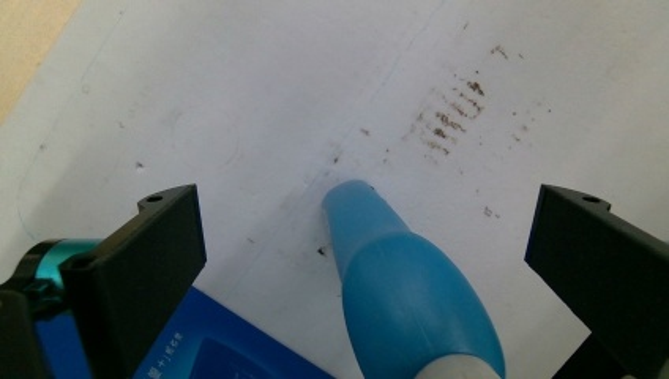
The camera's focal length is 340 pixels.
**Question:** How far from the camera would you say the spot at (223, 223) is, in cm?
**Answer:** 27.1 cm

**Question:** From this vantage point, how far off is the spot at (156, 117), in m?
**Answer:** 0.255 m

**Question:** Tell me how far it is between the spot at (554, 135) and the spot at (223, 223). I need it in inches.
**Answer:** 11.2 in

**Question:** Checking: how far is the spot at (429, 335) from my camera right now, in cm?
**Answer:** 11.2 cm

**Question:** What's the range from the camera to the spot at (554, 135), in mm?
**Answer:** 288 mm

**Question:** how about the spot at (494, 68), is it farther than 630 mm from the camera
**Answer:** no

